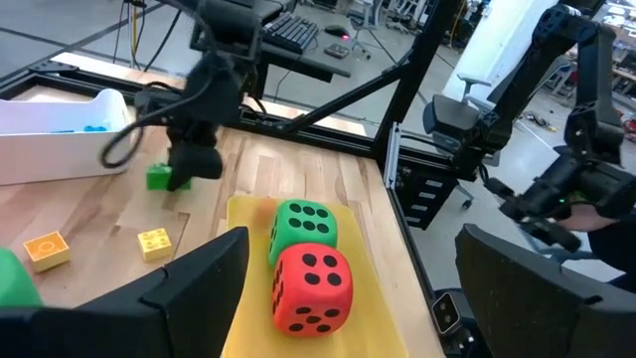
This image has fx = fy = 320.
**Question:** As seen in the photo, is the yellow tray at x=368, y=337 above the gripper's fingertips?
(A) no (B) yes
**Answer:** A

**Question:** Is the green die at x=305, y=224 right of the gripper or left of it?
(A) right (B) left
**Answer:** B

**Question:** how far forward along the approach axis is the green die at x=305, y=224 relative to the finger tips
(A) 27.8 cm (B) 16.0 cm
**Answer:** A

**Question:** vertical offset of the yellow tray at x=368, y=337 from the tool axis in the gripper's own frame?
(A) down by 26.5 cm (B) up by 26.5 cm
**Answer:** A

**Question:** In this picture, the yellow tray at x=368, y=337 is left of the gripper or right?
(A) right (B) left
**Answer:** A

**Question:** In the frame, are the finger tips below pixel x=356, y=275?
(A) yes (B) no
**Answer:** B

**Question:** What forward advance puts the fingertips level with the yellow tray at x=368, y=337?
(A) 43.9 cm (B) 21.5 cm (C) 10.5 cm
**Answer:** B

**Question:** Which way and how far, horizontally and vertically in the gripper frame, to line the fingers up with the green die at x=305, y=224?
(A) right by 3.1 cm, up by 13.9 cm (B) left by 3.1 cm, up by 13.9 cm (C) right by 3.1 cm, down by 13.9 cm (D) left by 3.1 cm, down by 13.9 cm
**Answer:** D

